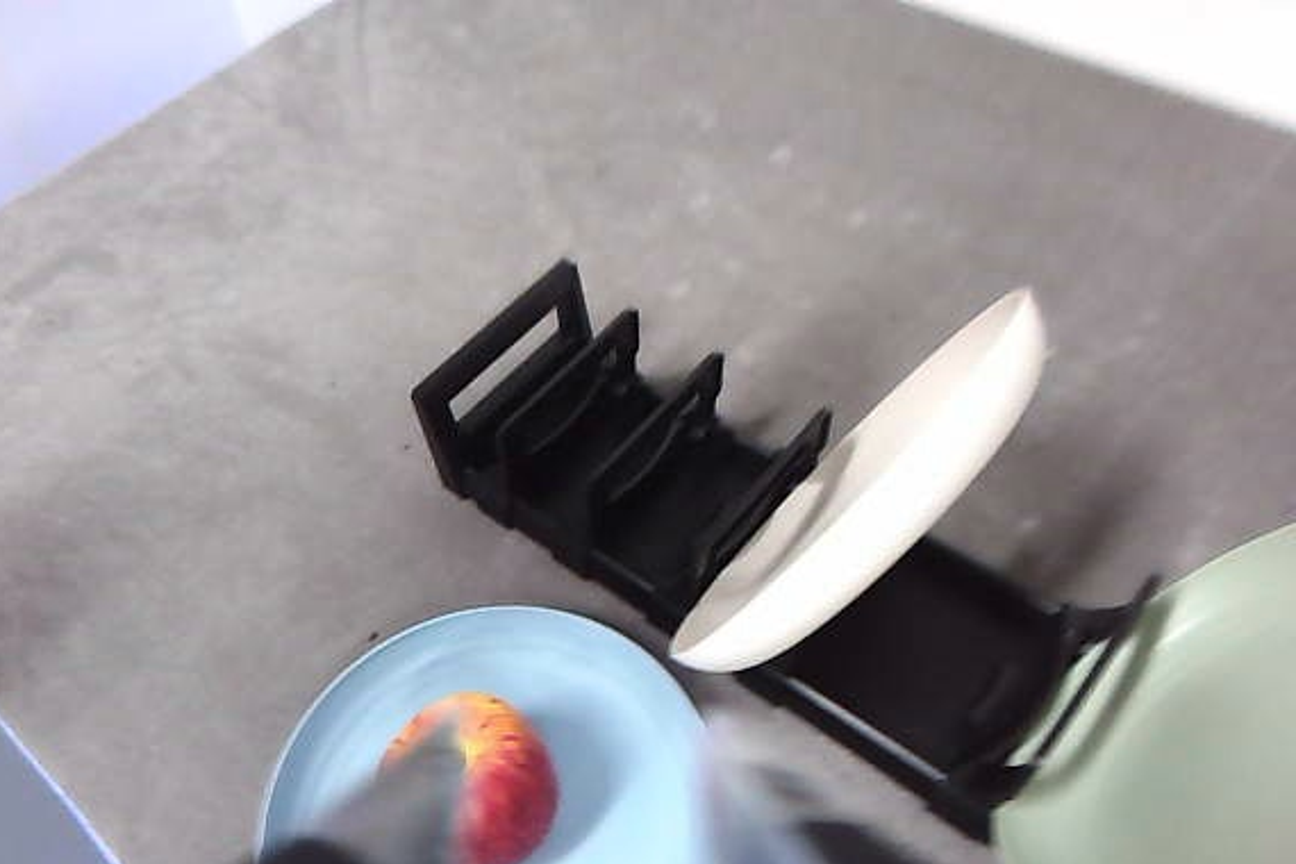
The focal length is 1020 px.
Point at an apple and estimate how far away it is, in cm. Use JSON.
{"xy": [510, 783], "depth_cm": 40.1}
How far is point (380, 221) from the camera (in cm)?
69.6
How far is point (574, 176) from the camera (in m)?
0.702
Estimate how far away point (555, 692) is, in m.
0.490
